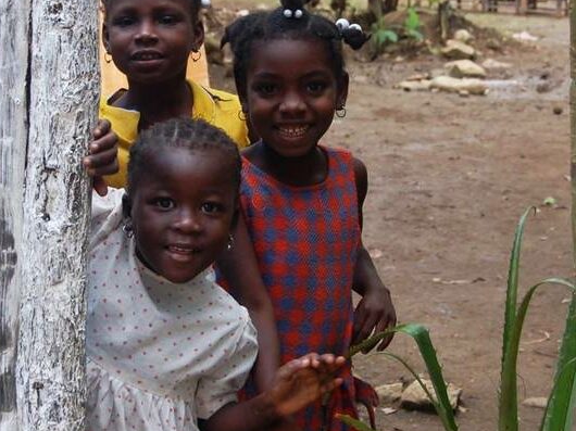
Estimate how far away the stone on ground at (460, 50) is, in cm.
1022.3
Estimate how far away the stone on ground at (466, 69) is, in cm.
954.7
